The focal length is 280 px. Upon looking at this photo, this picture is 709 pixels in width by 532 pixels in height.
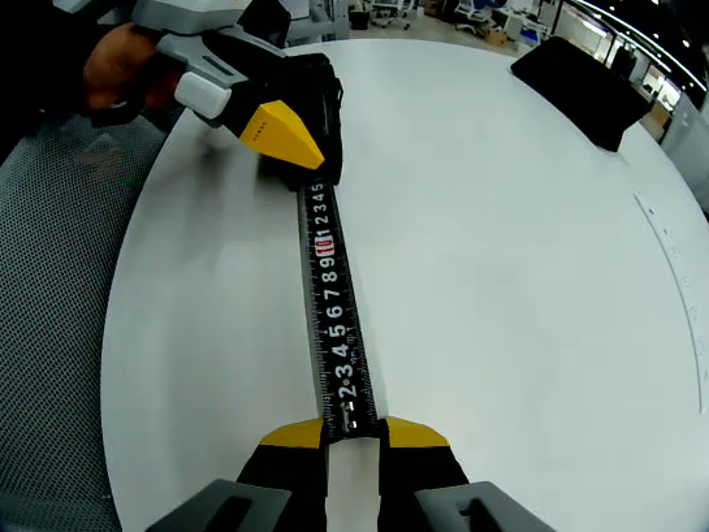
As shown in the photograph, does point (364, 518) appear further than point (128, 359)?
No

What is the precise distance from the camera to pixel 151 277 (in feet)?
0.556

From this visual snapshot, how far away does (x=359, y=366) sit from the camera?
111 millimetres

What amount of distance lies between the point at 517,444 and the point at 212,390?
0.176 m

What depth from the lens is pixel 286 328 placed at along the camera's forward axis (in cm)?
14.8

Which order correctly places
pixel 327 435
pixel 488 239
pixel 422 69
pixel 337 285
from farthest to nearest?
pixel 422 69, pixel 488 239, pixel 337 285, pixel 327 435

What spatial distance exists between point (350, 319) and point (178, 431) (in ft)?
0.420

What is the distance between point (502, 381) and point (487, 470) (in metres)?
0.051

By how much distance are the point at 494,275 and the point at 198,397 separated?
7.72 inches

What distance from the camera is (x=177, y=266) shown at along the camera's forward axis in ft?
0.567

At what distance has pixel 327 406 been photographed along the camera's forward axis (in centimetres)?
10.2

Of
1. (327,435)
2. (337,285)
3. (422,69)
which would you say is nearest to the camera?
(327,435)

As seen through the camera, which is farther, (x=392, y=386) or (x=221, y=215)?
(x=221, y=215)

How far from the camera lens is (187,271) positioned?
17.0 centimetres

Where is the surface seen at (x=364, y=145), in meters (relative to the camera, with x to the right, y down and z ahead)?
(0.009, -0.105, 0.223)

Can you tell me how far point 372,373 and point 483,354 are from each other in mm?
63

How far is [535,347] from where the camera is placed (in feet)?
0.441

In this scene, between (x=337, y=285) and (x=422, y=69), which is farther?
(x=422, y=69)

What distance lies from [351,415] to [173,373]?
0.118 m

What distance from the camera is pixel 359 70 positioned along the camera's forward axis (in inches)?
12.51

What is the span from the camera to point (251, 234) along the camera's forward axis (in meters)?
0.181

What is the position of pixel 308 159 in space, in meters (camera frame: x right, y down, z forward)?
(-0.027, -0.063, 0.152)

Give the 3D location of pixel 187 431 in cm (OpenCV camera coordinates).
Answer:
(-9.9, 9.6, 11.9)
